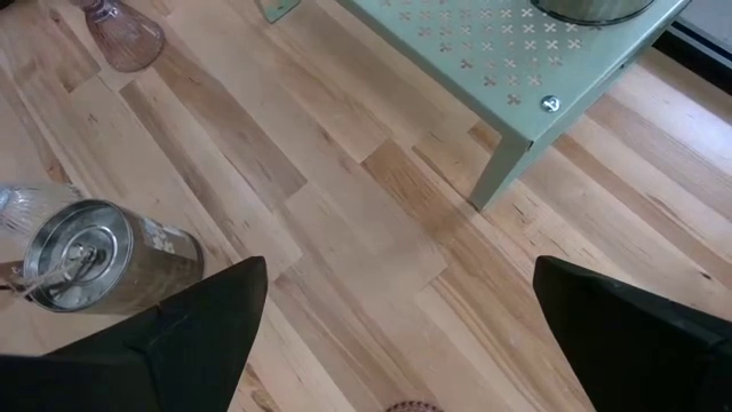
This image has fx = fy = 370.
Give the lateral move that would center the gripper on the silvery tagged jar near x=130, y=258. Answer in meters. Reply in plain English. I need to move sideways to line up with the silvery tagged jar near x=130, y=258, and the move is 0.170 m left.
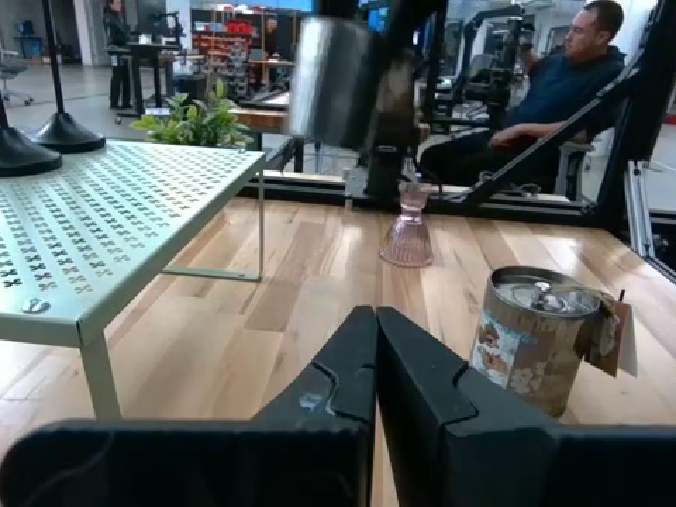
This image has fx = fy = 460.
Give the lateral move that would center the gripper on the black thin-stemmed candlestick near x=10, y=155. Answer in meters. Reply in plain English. I need to move sideways to line up with the black thin-stemmed candlestick near x=10, y=155, and the move is 0.260 m left.
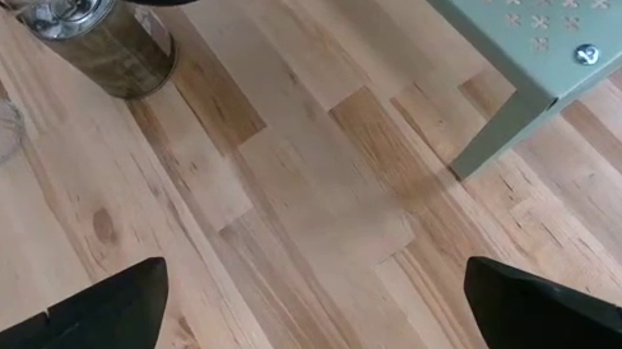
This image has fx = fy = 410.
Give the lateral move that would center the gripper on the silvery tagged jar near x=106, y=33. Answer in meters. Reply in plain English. I need to move sideways to line up with the silvery tagged jar near x=106, y=33, and the move is 0.132 m left.
